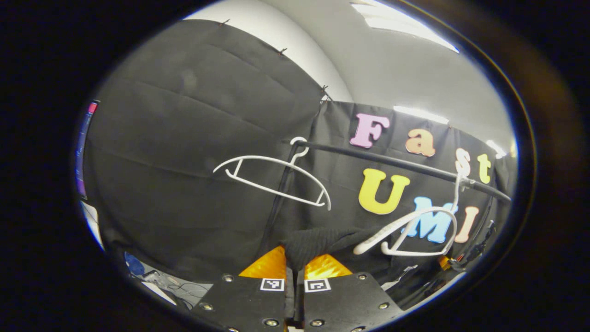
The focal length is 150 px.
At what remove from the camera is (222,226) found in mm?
782

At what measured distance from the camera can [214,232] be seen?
29.00 inches

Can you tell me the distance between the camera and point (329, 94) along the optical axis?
5.392ft

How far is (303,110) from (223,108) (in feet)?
2.60

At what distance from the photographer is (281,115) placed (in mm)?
1085

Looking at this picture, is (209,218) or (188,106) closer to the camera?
(188,106)

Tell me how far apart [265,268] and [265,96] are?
1.09m

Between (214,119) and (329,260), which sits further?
(214,119)

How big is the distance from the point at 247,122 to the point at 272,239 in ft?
3.20

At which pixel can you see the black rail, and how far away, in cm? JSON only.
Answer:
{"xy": [391, 161], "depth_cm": 28.0}

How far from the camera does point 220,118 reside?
2.300ft

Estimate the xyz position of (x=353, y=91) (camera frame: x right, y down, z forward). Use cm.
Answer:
(135.2, -197.3, 275.9)

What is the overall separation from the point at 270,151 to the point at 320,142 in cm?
50.5

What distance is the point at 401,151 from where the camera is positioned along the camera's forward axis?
2.917ft

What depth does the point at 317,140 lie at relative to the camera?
1.33 metres

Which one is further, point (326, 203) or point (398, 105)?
point (398, 105)

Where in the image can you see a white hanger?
(415,230)

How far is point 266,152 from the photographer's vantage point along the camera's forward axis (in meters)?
1.01

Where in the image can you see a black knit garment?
(318, 242)

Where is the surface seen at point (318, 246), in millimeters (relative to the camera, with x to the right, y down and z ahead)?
(20, 76, 106)
